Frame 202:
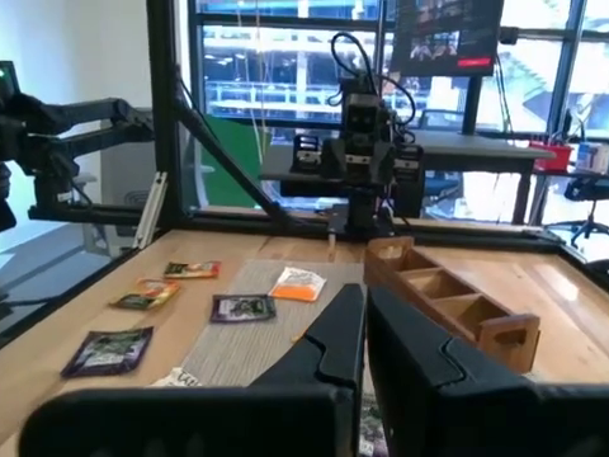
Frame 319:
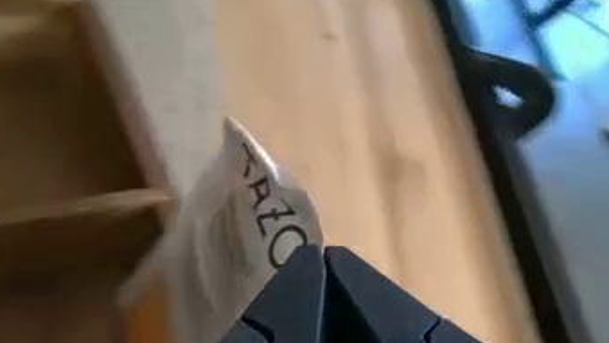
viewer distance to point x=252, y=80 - 30.1cm
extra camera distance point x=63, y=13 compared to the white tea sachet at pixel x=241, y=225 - 6.0cm
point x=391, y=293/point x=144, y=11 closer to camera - point x=391, y=293
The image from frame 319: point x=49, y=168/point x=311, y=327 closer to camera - point x=311, y=327
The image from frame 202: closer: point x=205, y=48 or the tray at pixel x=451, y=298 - the tray at pixel x=451, y=298
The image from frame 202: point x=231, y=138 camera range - 294.4cm
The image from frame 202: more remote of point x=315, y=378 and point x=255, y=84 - point x=255, y=84
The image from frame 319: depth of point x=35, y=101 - 20.7cm
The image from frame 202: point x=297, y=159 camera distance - 59.7cm
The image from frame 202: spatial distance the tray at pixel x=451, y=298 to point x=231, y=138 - 268.8cm
